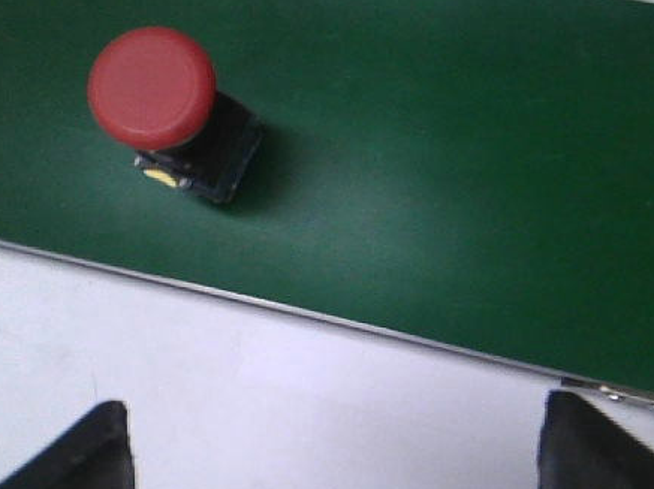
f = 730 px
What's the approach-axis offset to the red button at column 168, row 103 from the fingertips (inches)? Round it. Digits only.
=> 4
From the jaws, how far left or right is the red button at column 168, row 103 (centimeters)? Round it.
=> left: 5
